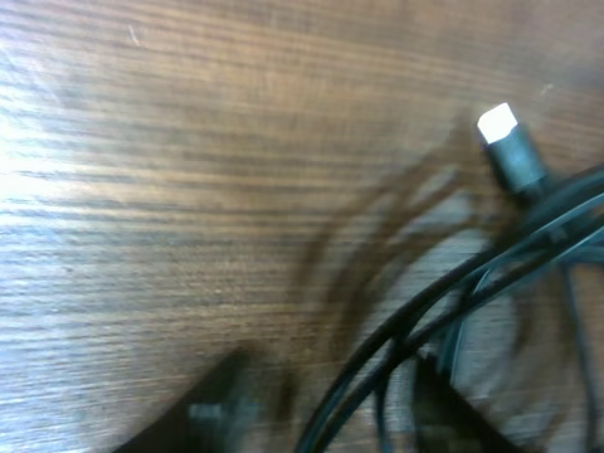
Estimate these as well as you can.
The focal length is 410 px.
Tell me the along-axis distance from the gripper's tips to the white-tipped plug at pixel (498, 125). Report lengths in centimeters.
~5.1 centimeters
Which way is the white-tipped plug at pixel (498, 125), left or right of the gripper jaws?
Right
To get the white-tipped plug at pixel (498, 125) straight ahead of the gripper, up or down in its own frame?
Up
